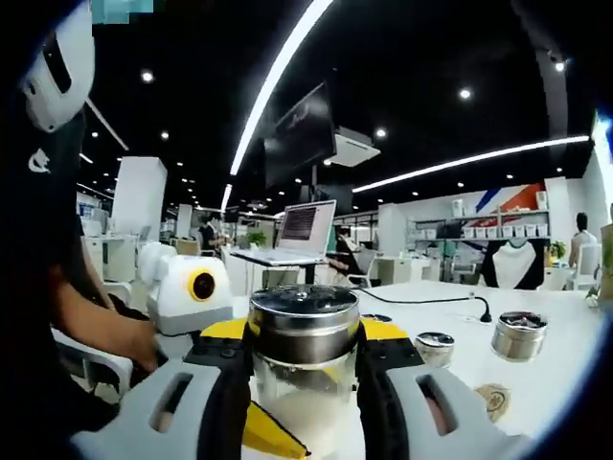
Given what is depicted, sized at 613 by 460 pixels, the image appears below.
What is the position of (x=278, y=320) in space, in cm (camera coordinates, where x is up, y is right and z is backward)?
(-3.9, -1.1, -8.0)

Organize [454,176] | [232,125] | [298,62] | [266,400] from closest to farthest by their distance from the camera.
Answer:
[266,400], [298,62], [232,125], [454,176]

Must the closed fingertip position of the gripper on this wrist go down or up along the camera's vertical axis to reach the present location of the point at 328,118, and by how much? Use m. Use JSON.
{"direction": "up", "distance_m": 0.468}

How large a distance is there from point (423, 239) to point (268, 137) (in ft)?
16.34

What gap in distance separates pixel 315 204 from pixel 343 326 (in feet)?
2.75

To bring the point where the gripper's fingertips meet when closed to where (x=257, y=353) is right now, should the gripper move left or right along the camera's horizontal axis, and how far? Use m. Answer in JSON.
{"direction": "left", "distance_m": 0.035}

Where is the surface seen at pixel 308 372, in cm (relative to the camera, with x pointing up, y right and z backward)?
(-6.6, 0.2, -7.7)

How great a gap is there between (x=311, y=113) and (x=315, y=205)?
40.9cm

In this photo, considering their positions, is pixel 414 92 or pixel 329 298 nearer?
pixel 329 298

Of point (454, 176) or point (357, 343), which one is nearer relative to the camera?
point (357, 343)

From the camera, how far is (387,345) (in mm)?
73

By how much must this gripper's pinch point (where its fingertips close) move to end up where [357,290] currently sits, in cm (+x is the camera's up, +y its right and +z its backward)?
(-18.6, 19.7, -62.7)

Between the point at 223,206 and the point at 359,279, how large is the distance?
4937 mm

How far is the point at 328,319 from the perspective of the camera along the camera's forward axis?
80mm

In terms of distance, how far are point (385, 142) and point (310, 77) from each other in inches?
76.13

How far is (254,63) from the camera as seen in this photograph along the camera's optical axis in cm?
178.3

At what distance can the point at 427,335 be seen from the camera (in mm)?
155

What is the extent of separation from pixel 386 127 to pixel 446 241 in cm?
226.7

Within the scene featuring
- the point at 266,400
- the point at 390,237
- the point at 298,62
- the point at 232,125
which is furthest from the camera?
the point at 390,237

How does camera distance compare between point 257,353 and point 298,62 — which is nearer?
point 257,353

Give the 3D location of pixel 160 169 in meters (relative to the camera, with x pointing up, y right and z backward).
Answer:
(1.527, -3.638, -3.988)

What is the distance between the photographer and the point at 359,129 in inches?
121.44

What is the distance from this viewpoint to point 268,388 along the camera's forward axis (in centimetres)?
8.4

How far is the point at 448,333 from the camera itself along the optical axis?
0.31 meters

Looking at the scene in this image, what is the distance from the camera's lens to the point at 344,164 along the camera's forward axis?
3692mm

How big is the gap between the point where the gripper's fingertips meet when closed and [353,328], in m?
0.04

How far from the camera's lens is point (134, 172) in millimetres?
3329
